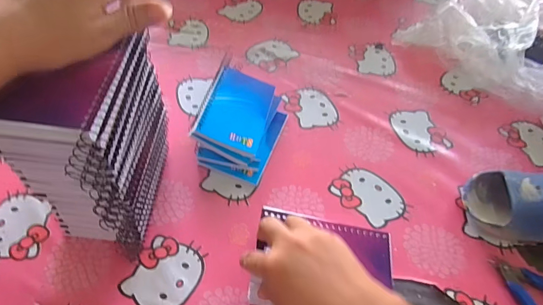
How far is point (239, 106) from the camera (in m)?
0.474
